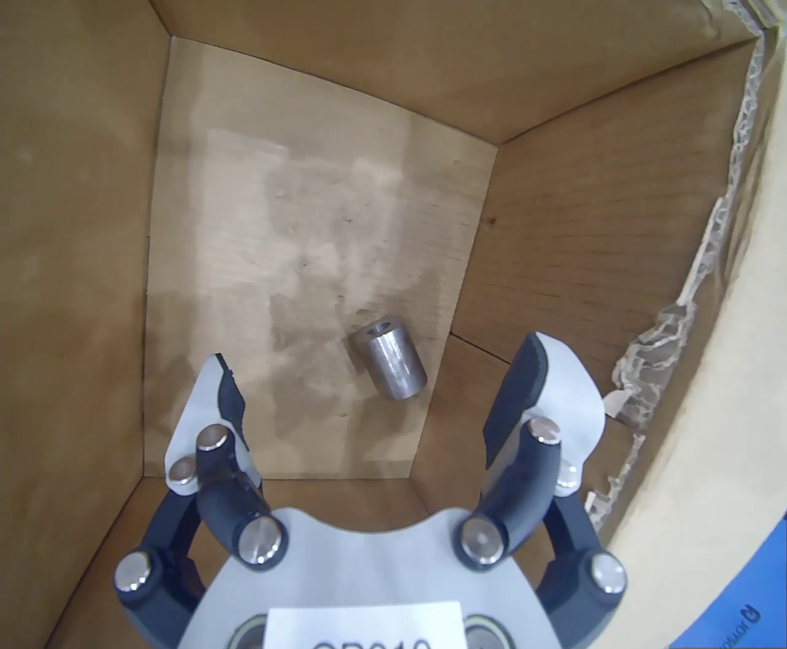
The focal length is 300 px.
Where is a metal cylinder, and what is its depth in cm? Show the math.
Location: (390, 362)
Opposite edges: (372, 322), (410, 397)
Span in the image = √((410 - 372)² + (397 - 322)²) = 84 px
Real span ≈ 5.9 cm
Depth = focal length · real span / span in the image = 300 · 5.9 / 84 = 21.1 cm
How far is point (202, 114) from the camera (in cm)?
16.3
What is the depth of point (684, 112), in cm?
10.6
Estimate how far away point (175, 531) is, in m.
0.07
